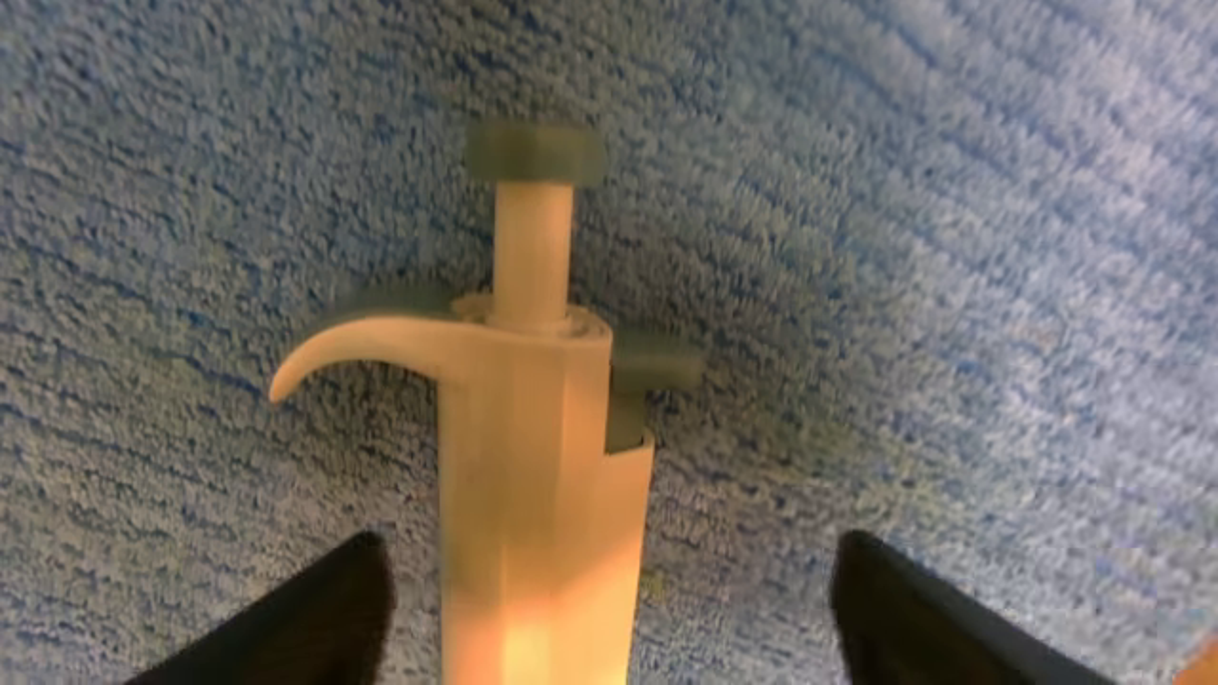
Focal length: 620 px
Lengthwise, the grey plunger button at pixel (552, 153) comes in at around 2.1 centimeters.
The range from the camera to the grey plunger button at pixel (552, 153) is 8.9 centimeters.
